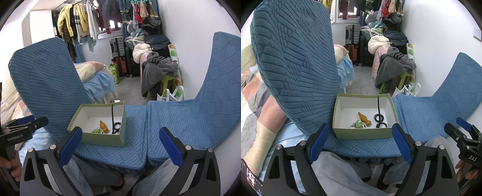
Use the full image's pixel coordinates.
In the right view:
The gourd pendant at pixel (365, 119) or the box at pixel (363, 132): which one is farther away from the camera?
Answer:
My answer is the gourd pendant.
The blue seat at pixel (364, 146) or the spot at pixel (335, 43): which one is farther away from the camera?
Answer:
My answer is the spot at pixel (335, 43).
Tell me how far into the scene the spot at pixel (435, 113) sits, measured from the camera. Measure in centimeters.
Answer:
Its depth is about 50.8 cm.
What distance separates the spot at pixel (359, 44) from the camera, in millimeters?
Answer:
That's 1451 mm.
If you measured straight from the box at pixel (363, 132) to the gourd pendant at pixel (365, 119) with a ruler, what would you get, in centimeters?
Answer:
Somewhere around 11.1 cm.
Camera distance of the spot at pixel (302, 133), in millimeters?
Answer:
Close to 225 mm.
